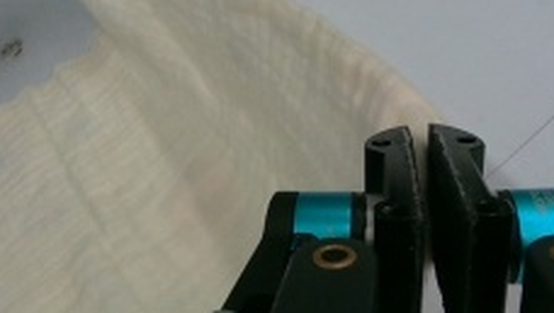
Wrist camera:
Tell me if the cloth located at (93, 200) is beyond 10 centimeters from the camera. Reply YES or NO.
YES.
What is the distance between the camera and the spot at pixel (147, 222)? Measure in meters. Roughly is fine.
Roughly 0.25 meters.
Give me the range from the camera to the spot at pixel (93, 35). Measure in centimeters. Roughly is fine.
Roughly 35 centimeters.
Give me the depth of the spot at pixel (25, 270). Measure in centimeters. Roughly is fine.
Roughly 26 centimeters.
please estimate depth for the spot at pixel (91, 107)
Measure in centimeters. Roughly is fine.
Roughly 31 centimeters.
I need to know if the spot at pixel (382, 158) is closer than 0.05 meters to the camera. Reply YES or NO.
NO.
